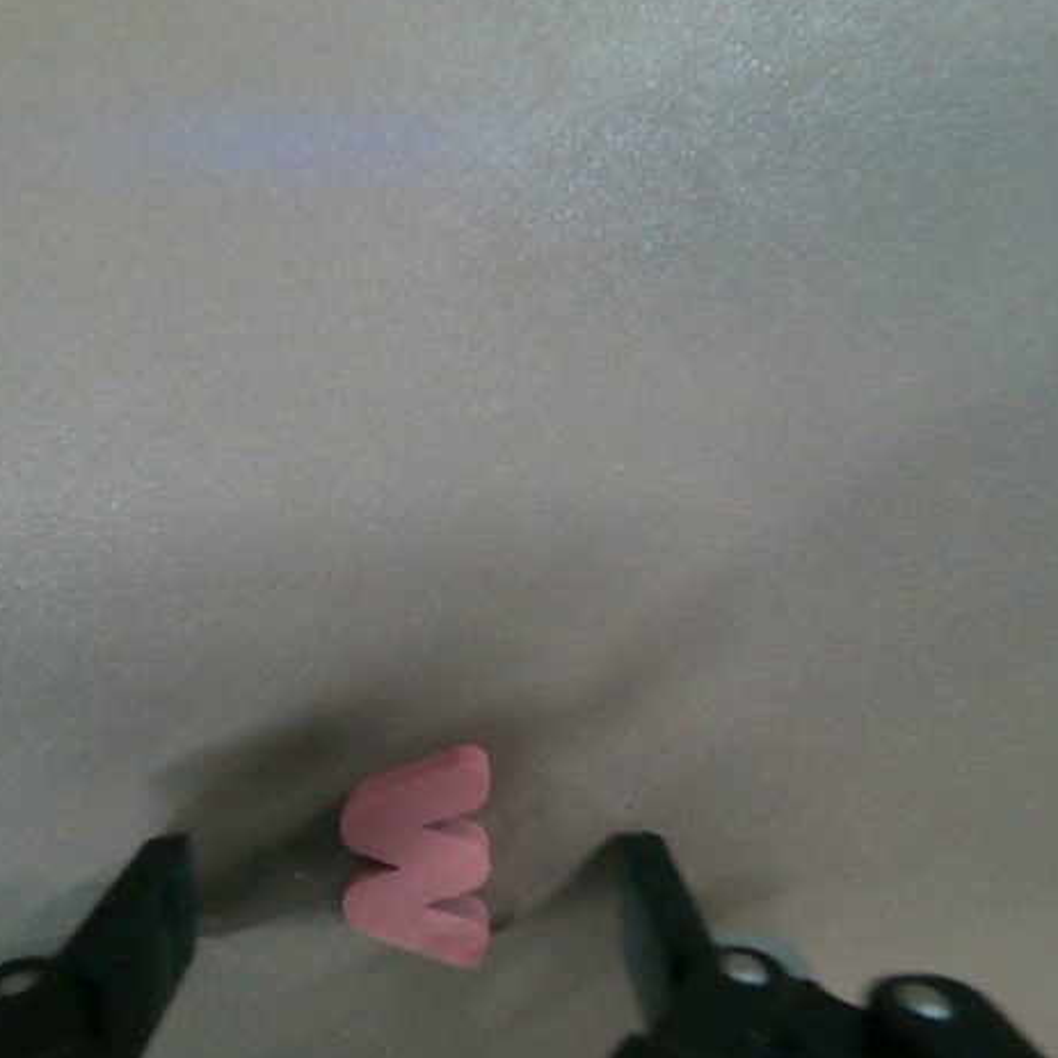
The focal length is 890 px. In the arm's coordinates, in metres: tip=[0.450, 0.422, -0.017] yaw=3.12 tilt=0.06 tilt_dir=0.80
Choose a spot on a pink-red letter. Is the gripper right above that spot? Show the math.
Pink-red letter: at (423, 858)
Where the gripper would land: (406, 860)
Offset right in the picture ~ 0.005 m
Offset up in the picture ~ 0.011 m
Picture right, in the arm's axes = (cos(yaw), sin(yaw)) = (cos(3.12), sin(3.12)) = (-1.000, 0.022)
Picture up, in the arm's axes = (-sin(yaw), cos(yaw)) = (-0.022, -1.000)
Move = offset right * picture right + offset up * picture up = 0.005 * (-1.000, 0.022) + 0.011 * (-0.022, -1.000) = (-0.005, -0.011) m
Target = tip + move = (0.450, 0.422) + (-0.005, -0.011) = (0.445, 0.411) m
Length of the move = sqrt((-0.005)**2 + (-0.011)**2) = 0.012 m
Lined up (within 0.02 m)? 0.012 < 0.02, so yes
